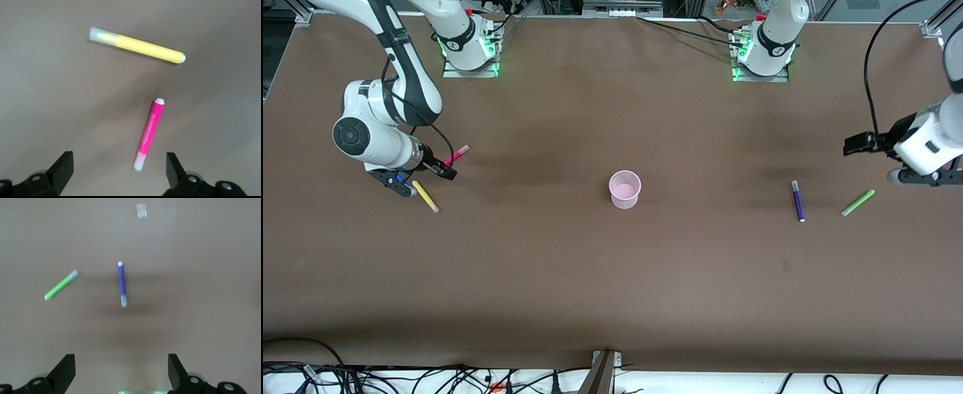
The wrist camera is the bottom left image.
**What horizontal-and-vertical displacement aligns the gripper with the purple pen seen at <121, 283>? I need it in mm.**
20 mm left and 77 mm up

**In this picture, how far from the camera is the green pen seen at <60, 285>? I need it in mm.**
479 mm

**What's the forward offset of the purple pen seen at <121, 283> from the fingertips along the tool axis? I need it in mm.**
317 mm

